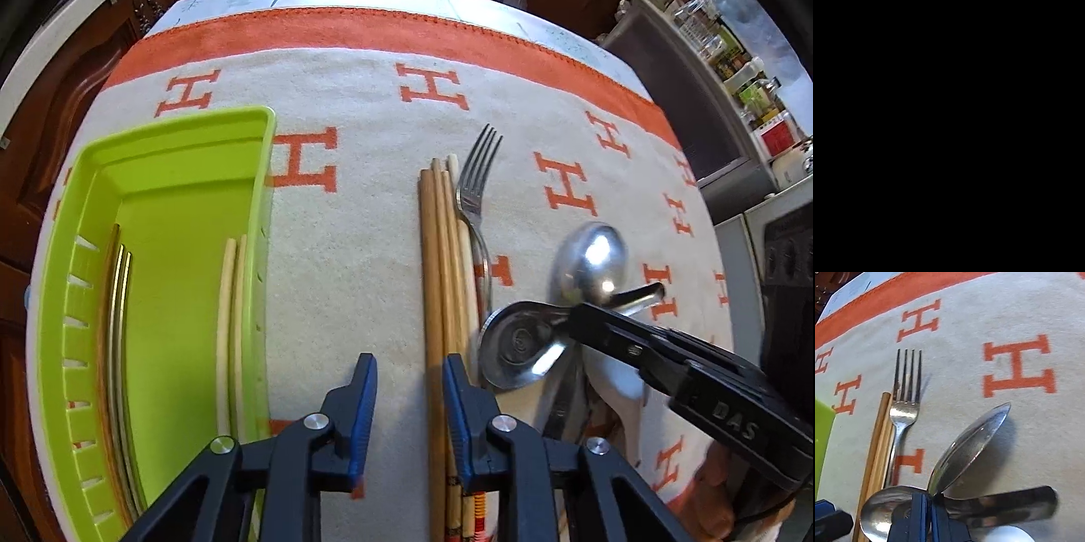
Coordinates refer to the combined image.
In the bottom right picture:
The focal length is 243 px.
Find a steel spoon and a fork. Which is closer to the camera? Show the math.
Steel spoon: at (970, 443), depth ~ 12.0 cm
Fork: at (907, 400), depth ~ 17.8 cm
Compare the depths: 12.0 < 17.8
Closer to the camera: steel spoon
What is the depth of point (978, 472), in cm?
13.5
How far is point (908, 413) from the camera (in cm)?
17.6
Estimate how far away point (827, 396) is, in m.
0.264
